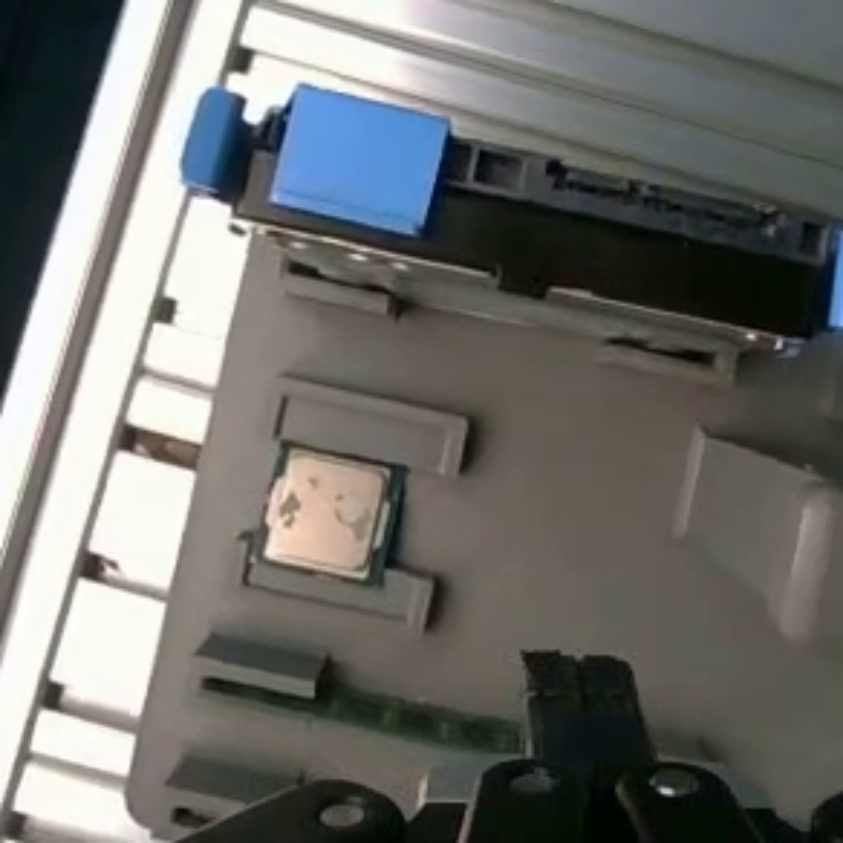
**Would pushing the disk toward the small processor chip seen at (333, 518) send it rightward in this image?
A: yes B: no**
B

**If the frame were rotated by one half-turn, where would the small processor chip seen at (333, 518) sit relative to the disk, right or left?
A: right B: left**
A

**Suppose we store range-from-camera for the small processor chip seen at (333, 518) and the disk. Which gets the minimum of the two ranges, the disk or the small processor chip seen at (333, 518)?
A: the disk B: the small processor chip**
A

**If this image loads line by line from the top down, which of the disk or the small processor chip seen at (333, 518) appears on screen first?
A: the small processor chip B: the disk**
B

